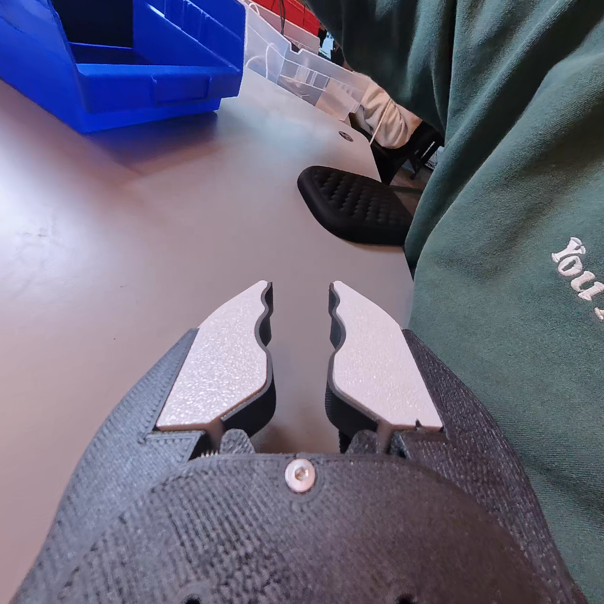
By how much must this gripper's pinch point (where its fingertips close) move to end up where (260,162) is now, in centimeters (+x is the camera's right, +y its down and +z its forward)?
(-5.1, -16.4, 16.8)

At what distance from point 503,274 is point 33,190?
13.56 inches

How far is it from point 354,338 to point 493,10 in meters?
0.333

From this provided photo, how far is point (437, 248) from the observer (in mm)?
256

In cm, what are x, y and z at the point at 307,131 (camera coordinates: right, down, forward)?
(1.0, -29.5, 43.9)

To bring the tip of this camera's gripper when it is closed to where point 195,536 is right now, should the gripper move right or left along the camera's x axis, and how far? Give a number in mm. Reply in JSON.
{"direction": "left", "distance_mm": 17}

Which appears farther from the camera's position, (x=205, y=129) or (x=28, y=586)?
(x=205, y=129)

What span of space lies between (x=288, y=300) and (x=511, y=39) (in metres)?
0.299

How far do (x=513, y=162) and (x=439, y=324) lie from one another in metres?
0.142

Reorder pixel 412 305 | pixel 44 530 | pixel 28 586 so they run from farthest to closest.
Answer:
1. pixel 412 305
2. pixel 44 530
3. pixel 28 586

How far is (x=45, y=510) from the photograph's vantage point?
9.7 cm

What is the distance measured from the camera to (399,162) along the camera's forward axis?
0.964m

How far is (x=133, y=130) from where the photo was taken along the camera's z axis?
0.797 ft

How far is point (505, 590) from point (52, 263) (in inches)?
8.52

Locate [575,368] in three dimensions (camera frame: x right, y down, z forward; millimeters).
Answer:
(170, 41, 157)

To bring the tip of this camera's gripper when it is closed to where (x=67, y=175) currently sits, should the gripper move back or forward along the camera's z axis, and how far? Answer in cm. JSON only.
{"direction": "forward", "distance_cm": 4.0}

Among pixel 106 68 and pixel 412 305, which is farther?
pixel 412 305

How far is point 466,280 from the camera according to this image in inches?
8.99

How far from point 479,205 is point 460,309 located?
9.2 centimetres

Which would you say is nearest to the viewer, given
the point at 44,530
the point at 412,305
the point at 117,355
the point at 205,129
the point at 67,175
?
the point at 44,530

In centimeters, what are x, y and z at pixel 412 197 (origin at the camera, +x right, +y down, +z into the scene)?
(122.7, -116.1, 281.3)

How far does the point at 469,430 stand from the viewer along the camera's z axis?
0.203 ft

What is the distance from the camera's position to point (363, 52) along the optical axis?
0.322 m

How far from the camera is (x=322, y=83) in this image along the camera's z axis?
1.887 feet

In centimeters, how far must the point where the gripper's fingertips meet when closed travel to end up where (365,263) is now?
16.3

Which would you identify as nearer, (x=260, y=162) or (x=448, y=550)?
(x=448, y=550)

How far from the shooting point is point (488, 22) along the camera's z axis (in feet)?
0.736
